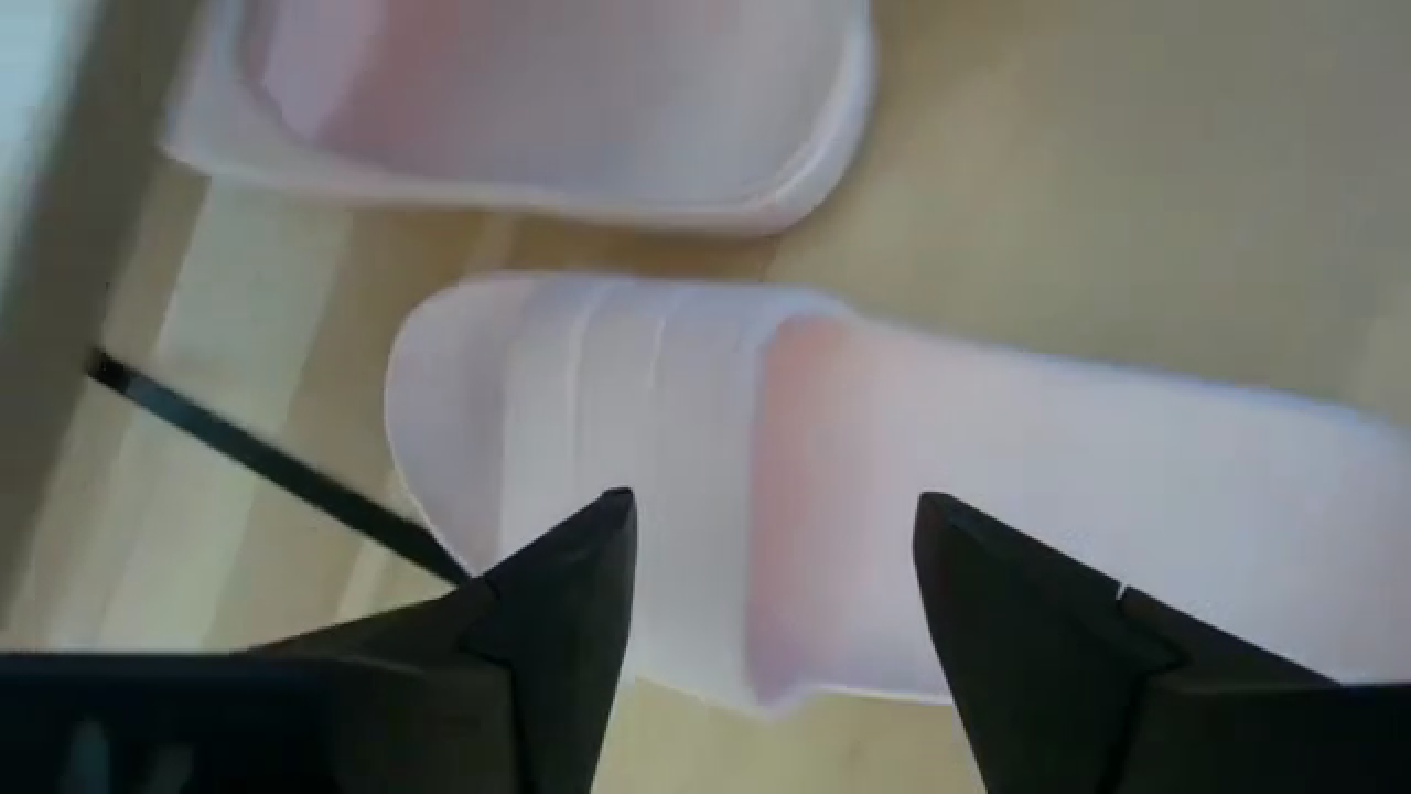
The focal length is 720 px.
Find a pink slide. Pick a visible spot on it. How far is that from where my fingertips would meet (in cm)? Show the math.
Where the fingertips would meet: at (778, 529), depth ≈ 11.0 cm
Pink slide: at (1178, 492), depth ≈ 15.7 cm
Ahead = object depth − fingertip depth = 15.7 − 11.0 = 4.7 cm
Right of the fingertips ≈ 9.3 cm
Down from the fingertips ≈ 0.1 cm
Total distance = √(ahead² + right² + down²) = √(4.7² + 9.3² + 0.1²) = 10.4 cm
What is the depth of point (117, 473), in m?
0.256
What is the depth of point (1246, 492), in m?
0.153
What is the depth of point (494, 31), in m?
0.218
